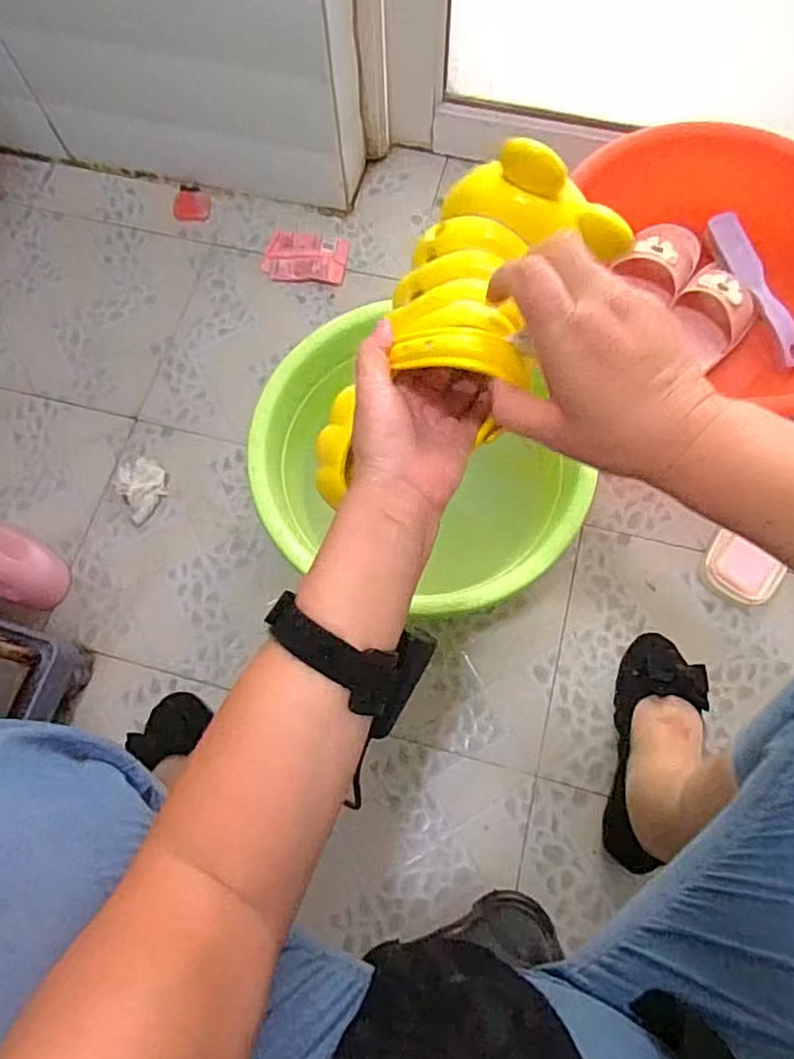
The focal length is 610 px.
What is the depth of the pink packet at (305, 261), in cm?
89.7
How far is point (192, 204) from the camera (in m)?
0.93
